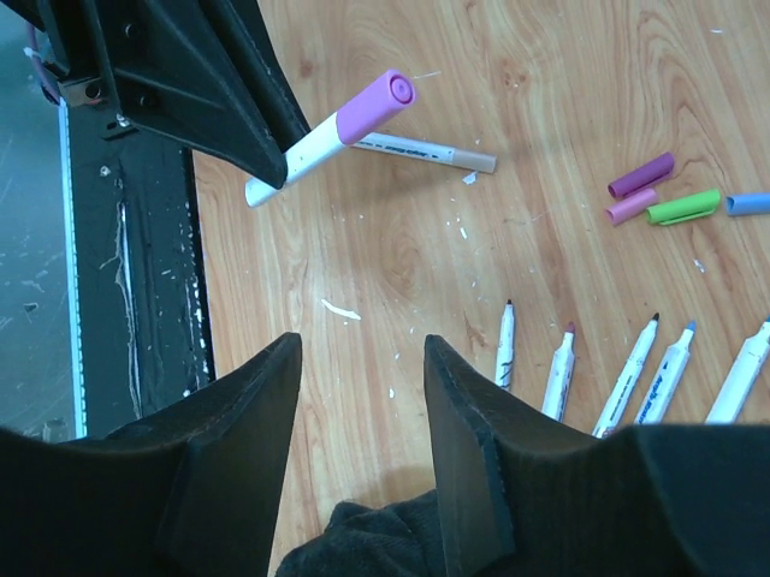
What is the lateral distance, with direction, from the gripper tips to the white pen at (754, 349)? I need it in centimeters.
Roughly 22.9 centimeters to the right for the white pen at (754, 349).
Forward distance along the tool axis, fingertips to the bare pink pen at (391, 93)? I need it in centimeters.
I'd say 5.1 centimeters.
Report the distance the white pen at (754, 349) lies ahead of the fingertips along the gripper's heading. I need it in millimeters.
69 millimeters ahead.
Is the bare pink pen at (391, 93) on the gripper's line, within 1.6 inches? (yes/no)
no
